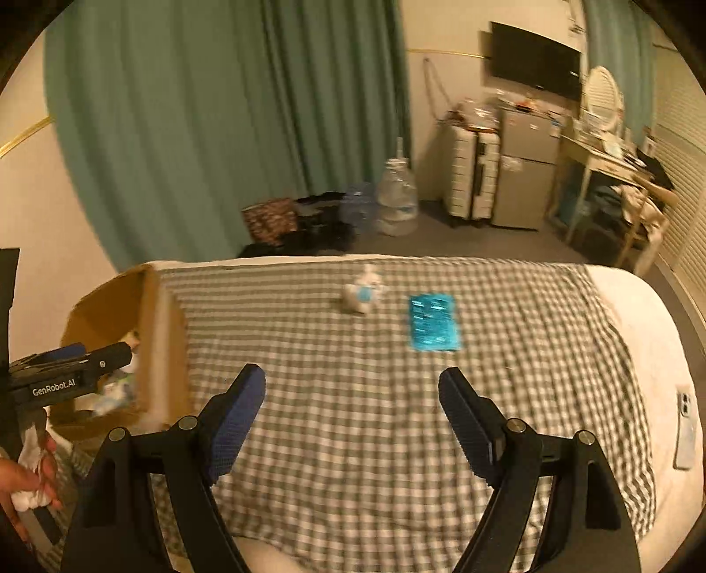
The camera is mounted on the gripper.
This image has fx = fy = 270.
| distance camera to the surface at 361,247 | 1.522 m |
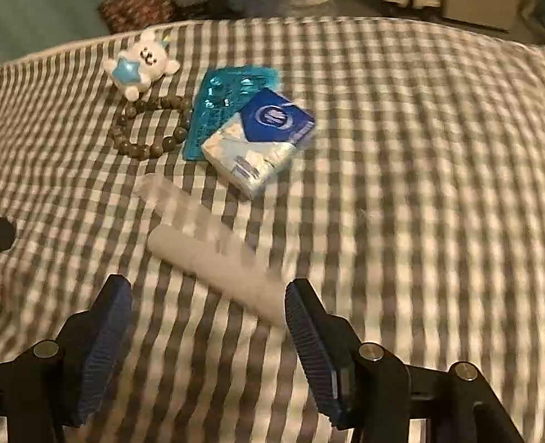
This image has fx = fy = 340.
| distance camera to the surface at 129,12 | 1.233 m |
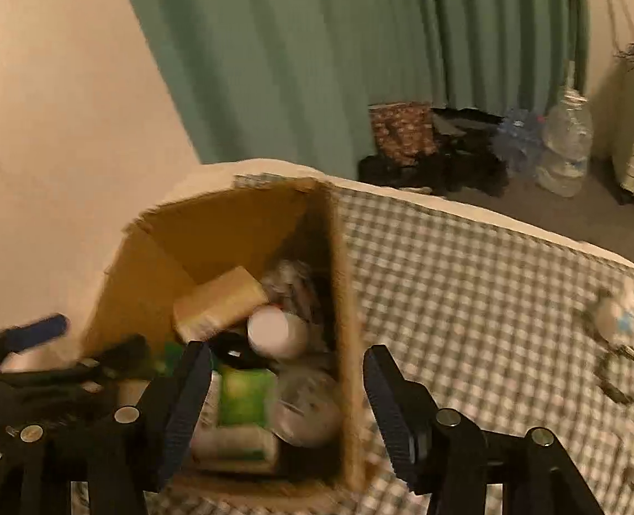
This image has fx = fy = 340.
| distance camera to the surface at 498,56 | 1.369 m |
